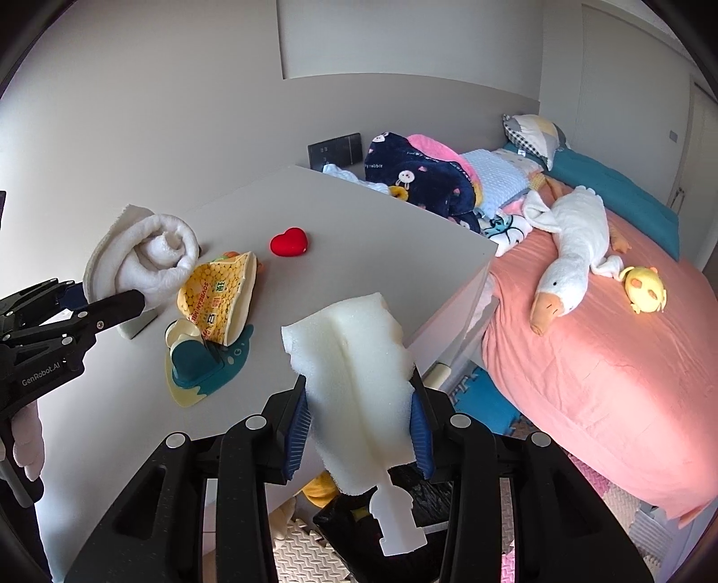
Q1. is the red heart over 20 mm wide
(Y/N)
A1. Y

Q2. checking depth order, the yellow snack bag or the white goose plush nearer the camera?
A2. the yellow snack bag

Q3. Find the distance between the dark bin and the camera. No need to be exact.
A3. about 668 mm

